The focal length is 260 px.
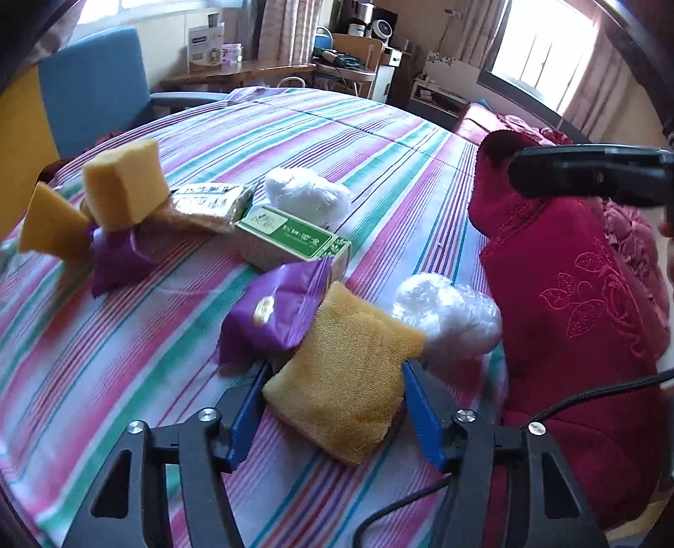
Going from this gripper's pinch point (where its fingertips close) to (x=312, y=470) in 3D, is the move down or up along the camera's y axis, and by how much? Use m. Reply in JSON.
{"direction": "down", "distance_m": 0.051}

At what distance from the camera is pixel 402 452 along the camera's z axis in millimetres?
115

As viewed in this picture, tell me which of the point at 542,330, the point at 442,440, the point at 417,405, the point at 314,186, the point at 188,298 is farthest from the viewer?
the point at 314,186

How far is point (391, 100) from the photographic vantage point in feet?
6.33

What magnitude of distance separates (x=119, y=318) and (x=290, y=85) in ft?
3.59

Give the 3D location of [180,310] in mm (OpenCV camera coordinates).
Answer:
(-100, 10, 146)

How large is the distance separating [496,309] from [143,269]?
235 millimetres

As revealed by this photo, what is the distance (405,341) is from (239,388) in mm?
76

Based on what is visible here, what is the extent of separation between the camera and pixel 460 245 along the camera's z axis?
21.9 centimetres

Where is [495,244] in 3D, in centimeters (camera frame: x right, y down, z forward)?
(12.7, -4.0, 17.5)

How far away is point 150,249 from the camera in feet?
0.56

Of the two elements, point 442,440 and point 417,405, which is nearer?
point 442,440

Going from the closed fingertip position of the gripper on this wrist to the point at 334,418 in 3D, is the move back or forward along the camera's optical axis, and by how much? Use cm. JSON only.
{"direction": "back", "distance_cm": 3.3}

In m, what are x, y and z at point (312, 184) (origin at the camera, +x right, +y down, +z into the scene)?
(-0.017, -0.082, 0.179)

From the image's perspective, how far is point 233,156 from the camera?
0.870 feet

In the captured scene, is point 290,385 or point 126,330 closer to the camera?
point 290,385

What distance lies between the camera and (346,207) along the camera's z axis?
0.19 m

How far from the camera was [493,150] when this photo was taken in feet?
0.70

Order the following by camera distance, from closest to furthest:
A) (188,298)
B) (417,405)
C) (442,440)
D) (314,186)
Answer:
(442,440) → (417,405) → (188,298) → (314,186)

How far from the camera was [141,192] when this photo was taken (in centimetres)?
13.2

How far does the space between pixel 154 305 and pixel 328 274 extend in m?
0.12

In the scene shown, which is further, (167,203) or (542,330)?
(167,203)

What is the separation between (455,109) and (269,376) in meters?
2.71

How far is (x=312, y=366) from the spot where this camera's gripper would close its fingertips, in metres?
0.03

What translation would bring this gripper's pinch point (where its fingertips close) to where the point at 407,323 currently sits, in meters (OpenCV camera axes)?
(0.039, -0.020, 0.004)

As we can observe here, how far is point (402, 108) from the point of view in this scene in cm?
196.1

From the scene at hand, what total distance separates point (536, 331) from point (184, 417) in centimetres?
20.7
